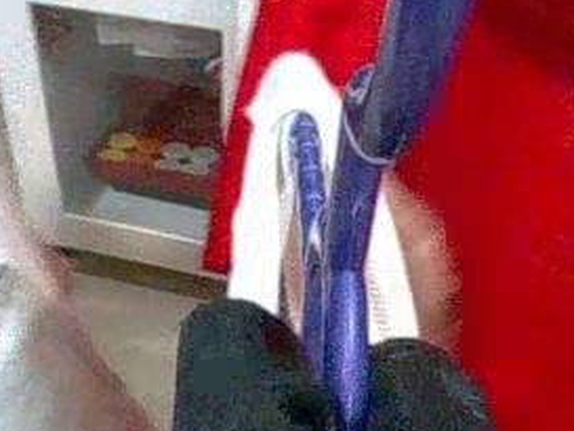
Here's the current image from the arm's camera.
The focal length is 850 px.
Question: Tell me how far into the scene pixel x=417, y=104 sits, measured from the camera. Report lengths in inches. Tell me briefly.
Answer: Pixel x=417, y=104 sits 2.8 inches from the camera.

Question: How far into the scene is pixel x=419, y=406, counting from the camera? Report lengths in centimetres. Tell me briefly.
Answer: Pixel x=419, y=406 has a depth from the camera of 7.6 centimetres.

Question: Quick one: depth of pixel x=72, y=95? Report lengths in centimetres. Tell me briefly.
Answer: Looking through the camera, pixel x=72, y=95 is about 107.7 centimetres away.

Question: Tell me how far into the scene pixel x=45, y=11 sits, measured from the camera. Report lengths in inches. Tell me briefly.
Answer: From where the picture was taken, pixel x=45, y=11 is about 39.1 inches away.

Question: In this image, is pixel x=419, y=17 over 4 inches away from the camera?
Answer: Nope

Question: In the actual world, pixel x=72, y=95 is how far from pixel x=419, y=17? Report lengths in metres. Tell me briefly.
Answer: The straight-line distance between pixel x=72, y=95 and pixel x=419, y=17 is 1.060 metres.

